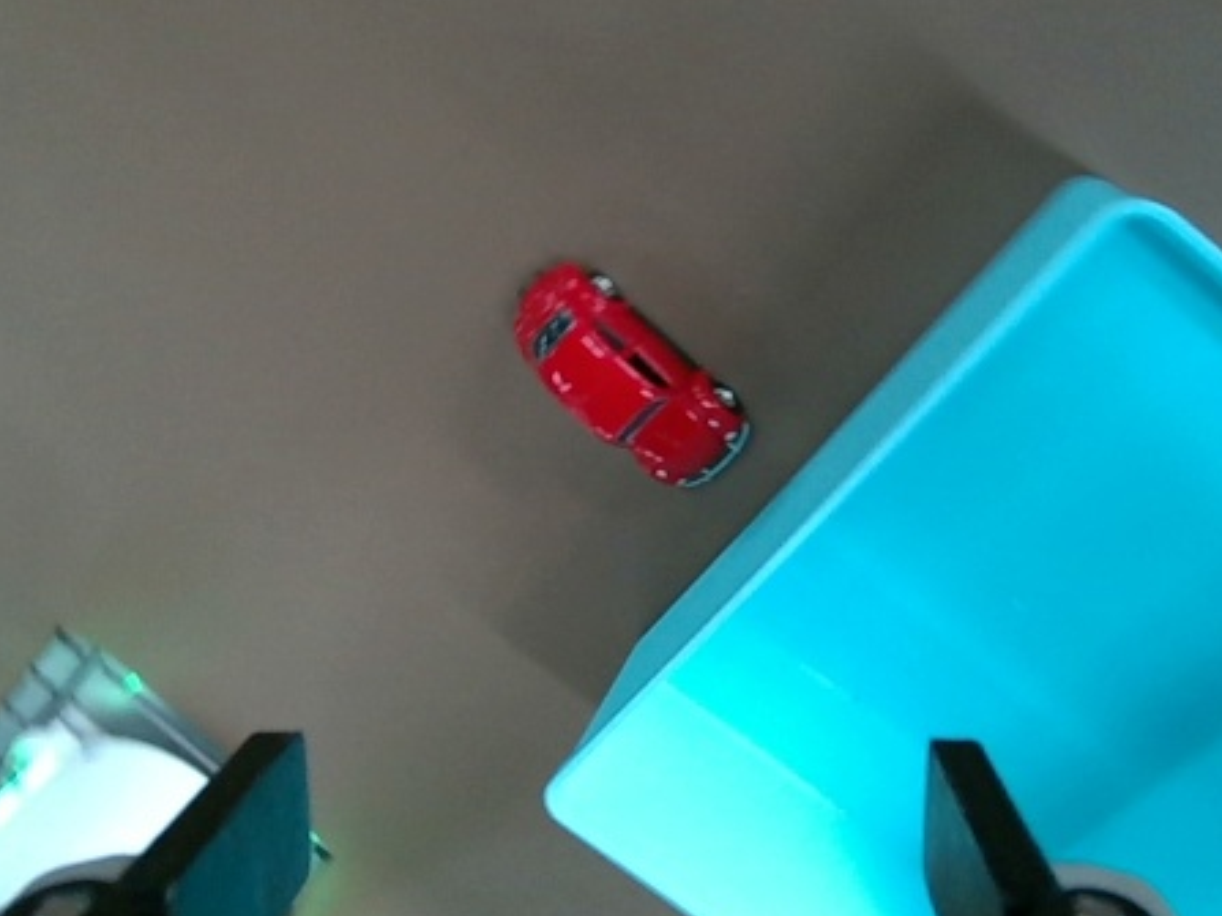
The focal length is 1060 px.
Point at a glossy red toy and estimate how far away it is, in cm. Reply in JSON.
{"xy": [649, 400], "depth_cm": 39.4}
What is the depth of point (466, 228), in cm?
41.7
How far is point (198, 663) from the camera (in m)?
0.53
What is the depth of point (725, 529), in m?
0.43
